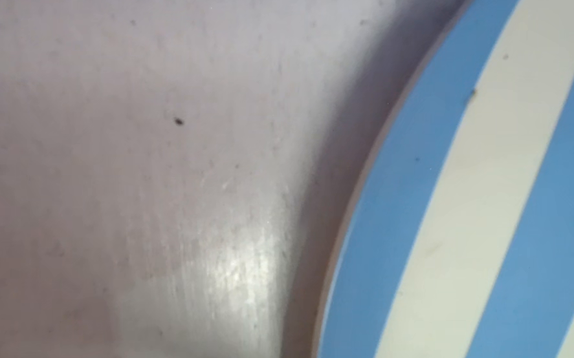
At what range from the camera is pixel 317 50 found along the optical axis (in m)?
0.084

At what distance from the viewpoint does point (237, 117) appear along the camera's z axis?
8.1 cm

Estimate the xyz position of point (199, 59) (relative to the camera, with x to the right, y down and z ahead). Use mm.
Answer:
(-16, -19, 76)

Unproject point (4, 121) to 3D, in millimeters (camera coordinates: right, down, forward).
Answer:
(-45, -8, 65)

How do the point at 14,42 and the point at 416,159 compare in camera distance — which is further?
the point at 416,159

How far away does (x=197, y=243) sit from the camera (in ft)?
0.270

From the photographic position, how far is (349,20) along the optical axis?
86 millimetres

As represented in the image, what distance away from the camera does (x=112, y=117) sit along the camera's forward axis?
72mm

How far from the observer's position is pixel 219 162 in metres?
0.081

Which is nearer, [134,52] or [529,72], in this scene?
[134,52]

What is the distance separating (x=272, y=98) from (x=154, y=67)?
2.2 cm

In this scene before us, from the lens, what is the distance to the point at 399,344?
10.2 cm

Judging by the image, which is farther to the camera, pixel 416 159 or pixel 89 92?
pixel 416 159

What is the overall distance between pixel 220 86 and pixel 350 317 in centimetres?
5.2

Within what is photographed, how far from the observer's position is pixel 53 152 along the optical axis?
69mm

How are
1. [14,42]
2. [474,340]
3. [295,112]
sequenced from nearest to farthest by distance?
[14,42], [295,112], [474,340]

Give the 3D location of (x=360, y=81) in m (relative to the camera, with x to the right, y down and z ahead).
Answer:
(0.014, -0.018, 0.089)

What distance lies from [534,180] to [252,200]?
0.223 feet

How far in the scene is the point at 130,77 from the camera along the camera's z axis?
0.072 metres

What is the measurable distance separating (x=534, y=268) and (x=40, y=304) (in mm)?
114

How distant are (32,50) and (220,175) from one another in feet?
0.119

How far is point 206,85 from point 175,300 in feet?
0.127

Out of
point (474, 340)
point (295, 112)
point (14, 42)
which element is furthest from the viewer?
point (474, 340)
